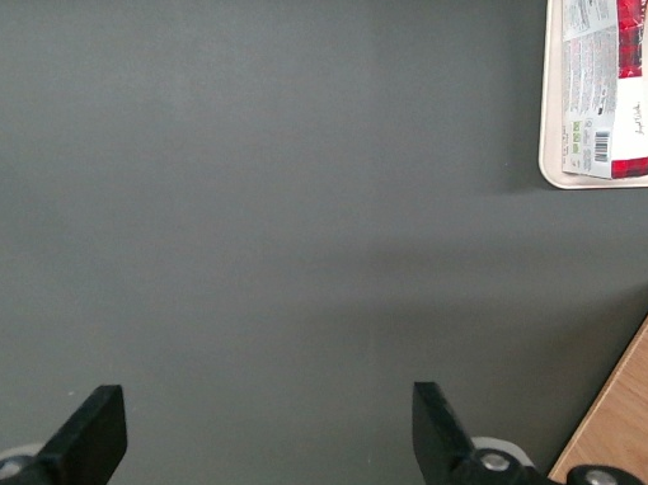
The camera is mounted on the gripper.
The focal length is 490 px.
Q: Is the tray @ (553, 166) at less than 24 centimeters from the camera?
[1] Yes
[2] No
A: 2
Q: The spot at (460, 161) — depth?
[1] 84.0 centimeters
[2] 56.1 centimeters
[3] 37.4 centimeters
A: 2
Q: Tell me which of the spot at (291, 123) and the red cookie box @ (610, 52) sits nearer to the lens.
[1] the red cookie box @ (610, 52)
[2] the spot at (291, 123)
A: 1
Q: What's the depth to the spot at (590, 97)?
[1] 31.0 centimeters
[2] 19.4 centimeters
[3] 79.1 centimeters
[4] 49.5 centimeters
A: 4
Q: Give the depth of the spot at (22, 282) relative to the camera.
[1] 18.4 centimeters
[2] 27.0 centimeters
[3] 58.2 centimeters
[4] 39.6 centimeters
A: 3
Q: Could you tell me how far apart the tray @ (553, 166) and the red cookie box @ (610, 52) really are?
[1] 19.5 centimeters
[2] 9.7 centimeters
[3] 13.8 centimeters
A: 3
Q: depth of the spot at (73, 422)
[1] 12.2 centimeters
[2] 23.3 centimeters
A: 1
